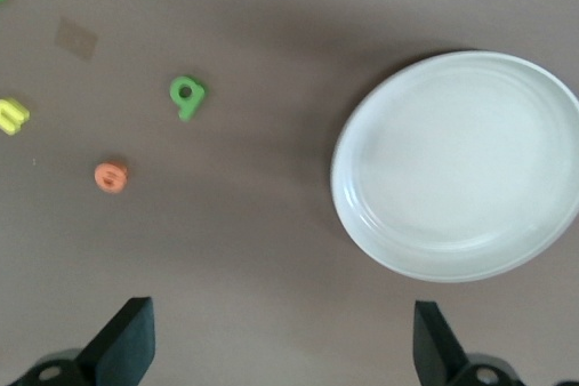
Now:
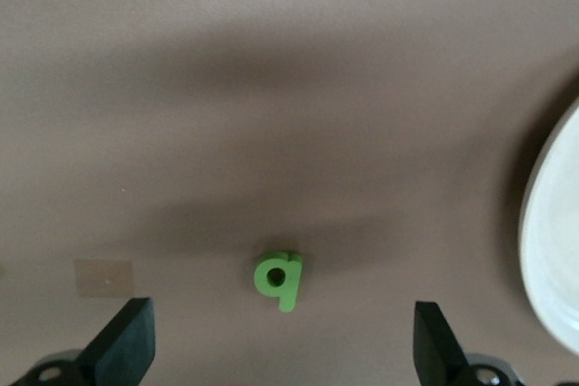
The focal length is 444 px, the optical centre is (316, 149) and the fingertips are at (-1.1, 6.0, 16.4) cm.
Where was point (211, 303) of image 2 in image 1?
[137, 90]
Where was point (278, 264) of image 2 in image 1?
[191, 84]
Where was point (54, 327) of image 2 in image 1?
[29, 55]
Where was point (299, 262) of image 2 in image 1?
[204, 91]
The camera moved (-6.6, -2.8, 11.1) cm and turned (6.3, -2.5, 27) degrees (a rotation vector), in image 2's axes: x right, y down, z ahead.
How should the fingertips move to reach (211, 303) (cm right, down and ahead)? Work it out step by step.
Same point in image 1: (137, 90)
Lens distortion: small
Without the rotation = (137, 90) rotated by (-6.3, 2.5, -27) degrees = (162, 220)
Shift in y = 220 - 303 = -83 px
Pixels from centre = 220 - 149 = 71 px
Depth = (focal length · move down - pixels from centre · move ahead) / shift = (444 · (-2.8) - 71 · 11.1) / (-83) = (-1243.2 - 788.1) / (-83) = -2031.3 / (-83) = 24.5 cm
Right of the camera = (x - centre x) · depth / focal length = (211 - 316) · 24.5 / 444 = -5.8 cm
Down from the camera = (y - centre y) · depth / focal length = (303 - 149) · 24.5 / 444 = 8.5 cm
Offset = (right, down, depth) - fingertips = (-5.8, 8.5, 24.5) - (-1.1, 6.0, 16.4) = (-4.7, 2.5, 8.1) cm
Between the fingers? no
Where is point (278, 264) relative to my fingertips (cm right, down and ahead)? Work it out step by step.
Same point in image 1: (191, 84)
Lens distortion: small
Without the rotation = (191, 84) rotated by (-6.3, 2.5, -27) degrees = (207, 190)
Shift in y = 190 - 264 = -74 px
Pixels from centre = 190 - 149 = 41 px
Depth = (focal length · move down - pixels from centre · move ahead) / shift = (444 · (-2.8) - 41 · 11.1) / (-74) = (-1243.2 - 455.1) / (-74) = -1698.3 / (-74) = 22.9 cm
Right of the camera = (x - centre x) · depth / focal length = (278 - 316) · 22.9 / 444 = -2.0 cm
Down from the camera = (y - centre y) · depth / focal length = (264 - 149) · 22.9 / 444 = 5.9 cm
Offset = (right, down, depth) - fingertips = (-2.0, 5.9, 22.9) - (-1.1, 6.0, 16.4) = (-0.9, -0.1, 6.5) cm
Between the fingers? no
